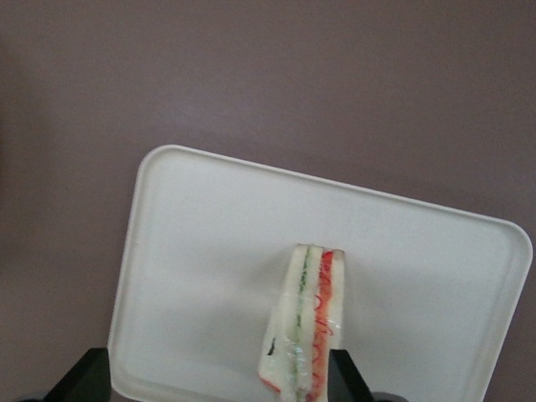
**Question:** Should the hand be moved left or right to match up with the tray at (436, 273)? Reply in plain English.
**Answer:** Right, no doubt.

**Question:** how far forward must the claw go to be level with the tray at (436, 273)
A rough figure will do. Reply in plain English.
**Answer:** Roughly 0.19 meters.

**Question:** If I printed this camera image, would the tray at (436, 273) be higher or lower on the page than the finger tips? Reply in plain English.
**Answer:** The tray at (436, 273) is higher in the camera image.

